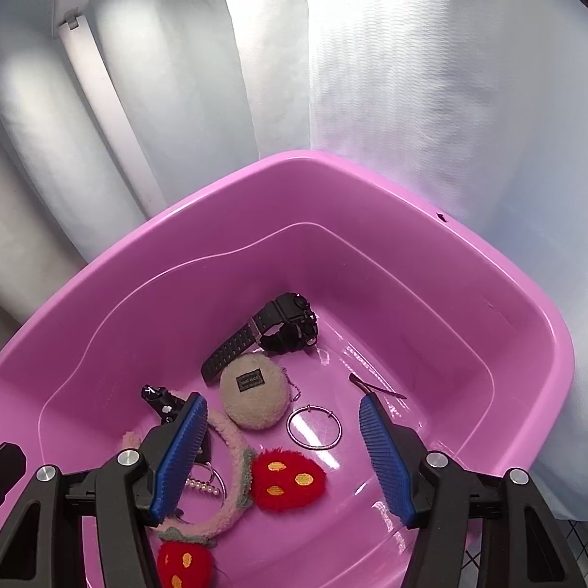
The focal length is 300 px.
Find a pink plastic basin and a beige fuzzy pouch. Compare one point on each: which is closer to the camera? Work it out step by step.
Pink plastic basin: pixel (524, 310), depth ≈ 11.7 cm
Beige fuzzy pouch: pixel (253, 398), depth ≈ 26.3 cm
Depths: 11.7 < 26.3
Closer: pink plastic basin
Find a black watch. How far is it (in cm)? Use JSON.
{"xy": [272, 330], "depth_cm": 28.1}
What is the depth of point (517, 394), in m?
0.113
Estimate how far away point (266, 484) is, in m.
0.228
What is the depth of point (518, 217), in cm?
14.2
